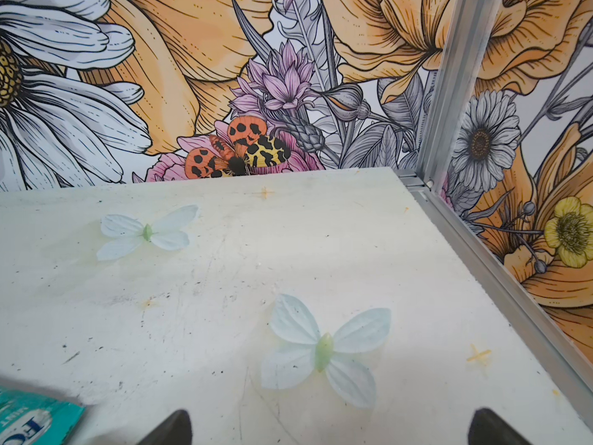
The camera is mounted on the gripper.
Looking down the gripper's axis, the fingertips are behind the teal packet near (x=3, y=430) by 3.8 centimetres.
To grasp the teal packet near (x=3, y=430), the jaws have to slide left.
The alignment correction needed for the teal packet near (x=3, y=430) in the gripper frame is 18.5 centimetres left and 6.2 centimetres down.
